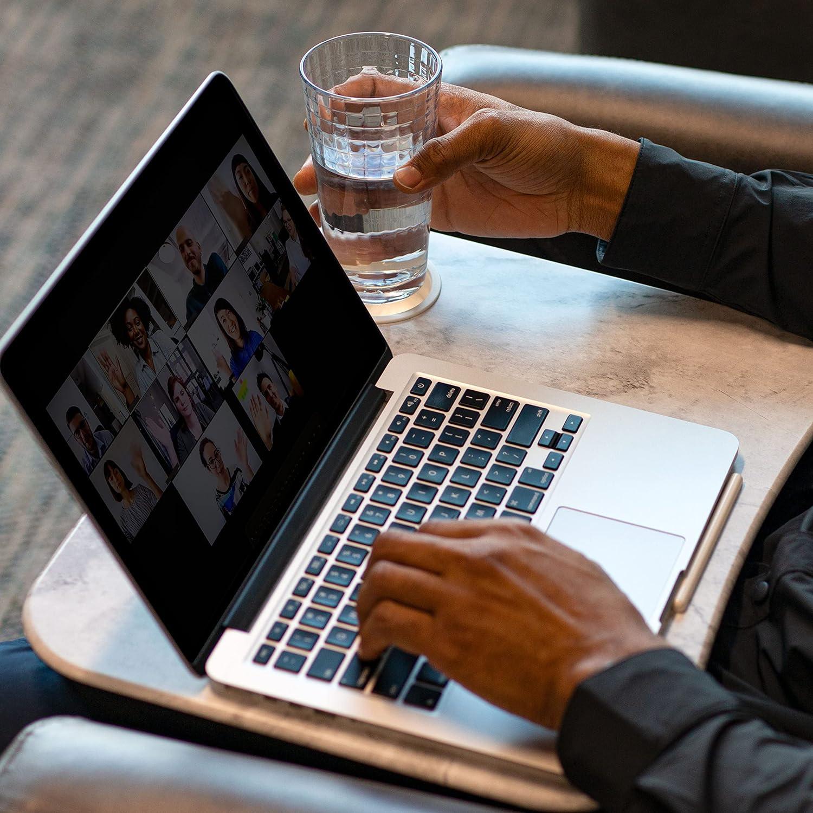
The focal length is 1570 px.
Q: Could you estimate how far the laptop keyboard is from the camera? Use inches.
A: Roughly 36.9 inches from the viewpoint.
